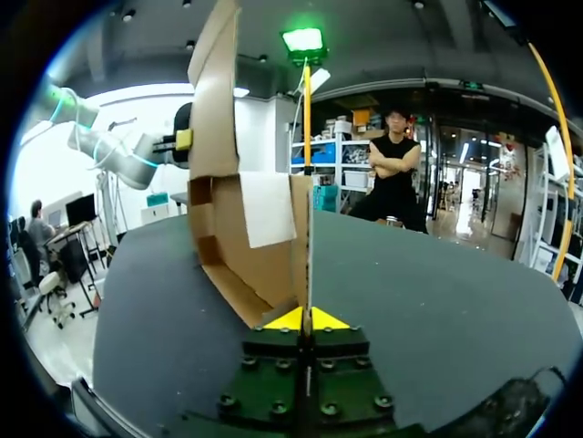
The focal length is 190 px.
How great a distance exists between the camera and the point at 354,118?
96.89 inches

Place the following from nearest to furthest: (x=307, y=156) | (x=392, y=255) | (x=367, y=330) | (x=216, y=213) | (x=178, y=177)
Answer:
(x=367, y=330) → (x=216, y=213) → (x=392, y=255) → (x=307, y=156) → (x=178, y=177)

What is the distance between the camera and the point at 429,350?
0.123 meters

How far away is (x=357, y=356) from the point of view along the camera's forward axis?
7.1 centimetres

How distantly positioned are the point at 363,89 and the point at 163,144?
3.531 meters

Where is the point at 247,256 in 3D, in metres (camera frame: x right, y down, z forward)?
(-0.068, 0.027, 0.218)

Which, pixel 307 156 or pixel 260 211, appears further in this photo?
pixel 307 156

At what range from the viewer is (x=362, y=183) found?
8.679 feet

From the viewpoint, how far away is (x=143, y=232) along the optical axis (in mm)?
455

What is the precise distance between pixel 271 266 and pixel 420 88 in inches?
136.29

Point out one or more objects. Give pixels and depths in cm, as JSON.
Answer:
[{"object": "cardboard box", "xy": [258, 274], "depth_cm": 20.5}]

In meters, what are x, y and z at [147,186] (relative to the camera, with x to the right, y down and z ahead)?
(-0.438, -0.132, 0.384)

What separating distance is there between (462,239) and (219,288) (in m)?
3.708

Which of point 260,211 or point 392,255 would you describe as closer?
point 260,211

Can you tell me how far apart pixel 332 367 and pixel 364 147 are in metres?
2.881

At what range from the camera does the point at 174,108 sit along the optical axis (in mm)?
2042

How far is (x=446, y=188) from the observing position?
152.42 inches

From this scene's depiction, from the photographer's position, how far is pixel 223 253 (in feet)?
0.906
